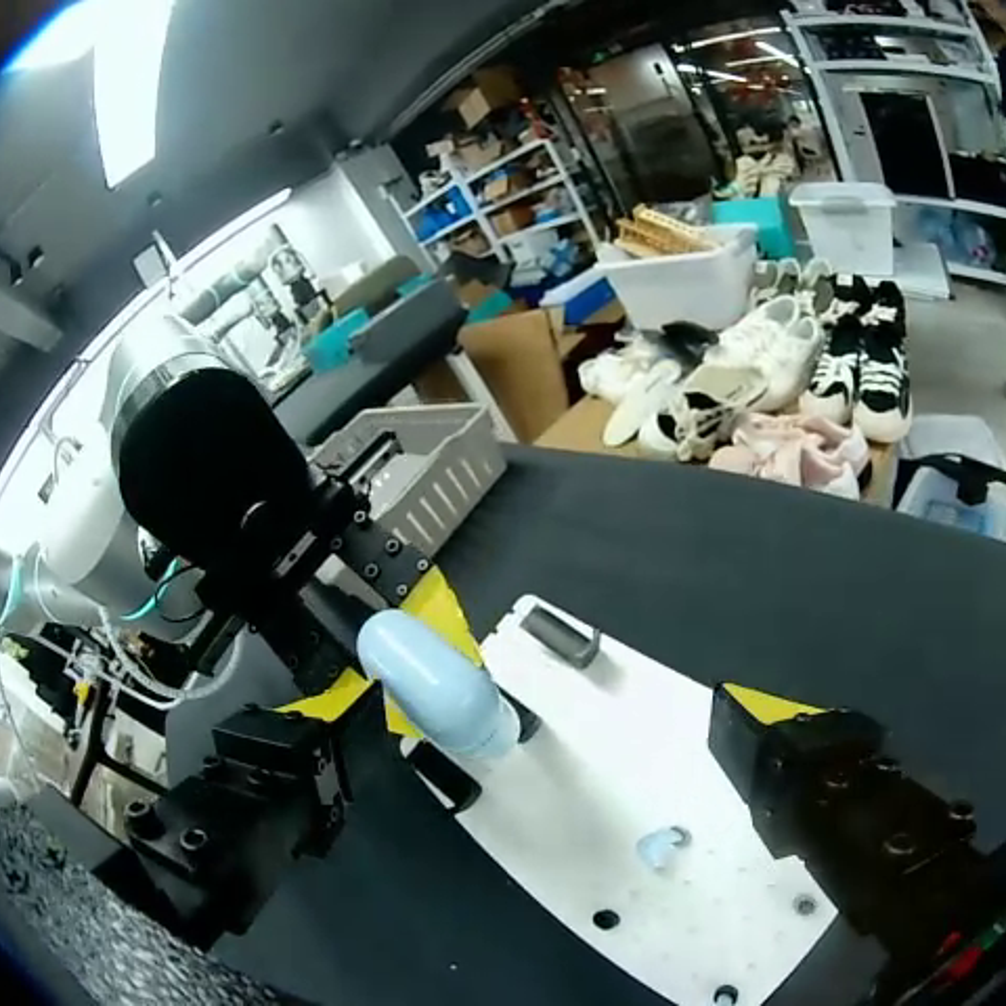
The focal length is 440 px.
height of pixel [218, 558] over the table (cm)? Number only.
21.0
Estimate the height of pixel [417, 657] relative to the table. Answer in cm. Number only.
17.1
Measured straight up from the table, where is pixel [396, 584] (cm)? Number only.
17.0
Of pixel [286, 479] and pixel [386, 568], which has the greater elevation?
pixel [286, 479]
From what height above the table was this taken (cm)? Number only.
25.5
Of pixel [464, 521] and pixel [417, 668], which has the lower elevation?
pixel [464, 521]
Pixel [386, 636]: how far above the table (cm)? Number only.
17.6
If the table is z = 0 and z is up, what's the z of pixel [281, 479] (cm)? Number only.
21.2
